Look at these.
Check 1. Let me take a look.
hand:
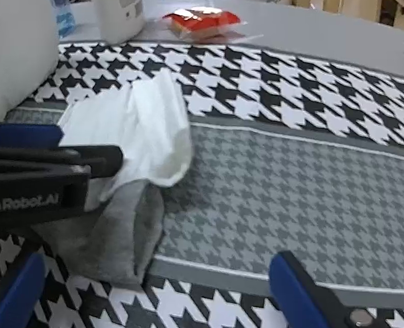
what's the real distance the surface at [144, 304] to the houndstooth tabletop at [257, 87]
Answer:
0.189 m
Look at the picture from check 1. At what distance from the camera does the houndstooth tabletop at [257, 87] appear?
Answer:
0.252 m
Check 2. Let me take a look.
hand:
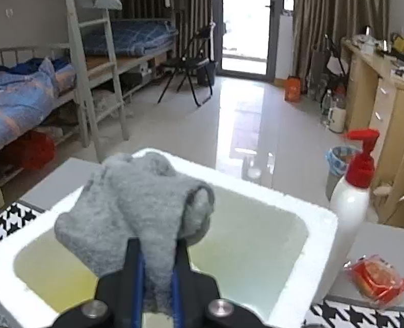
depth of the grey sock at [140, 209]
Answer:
0.122 m
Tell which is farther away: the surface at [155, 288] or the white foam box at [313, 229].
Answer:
The white foam box at [313, 229]
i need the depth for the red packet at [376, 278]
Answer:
0.323 m
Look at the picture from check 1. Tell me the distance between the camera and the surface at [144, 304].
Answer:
0.134 m
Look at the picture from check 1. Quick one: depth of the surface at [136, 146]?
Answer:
0.176 m
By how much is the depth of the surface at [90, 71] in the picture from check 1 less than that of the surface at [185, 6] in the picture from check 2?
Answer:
3.082 m
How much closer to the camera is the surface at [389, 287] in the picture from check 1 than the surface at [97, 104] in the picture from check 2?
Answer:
2.101 m
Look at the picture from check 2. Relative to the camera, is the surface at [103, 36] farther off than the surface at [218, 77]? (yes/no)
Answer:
No
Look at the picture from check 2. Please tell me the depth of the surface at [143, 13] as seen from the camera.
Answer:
3.574 m
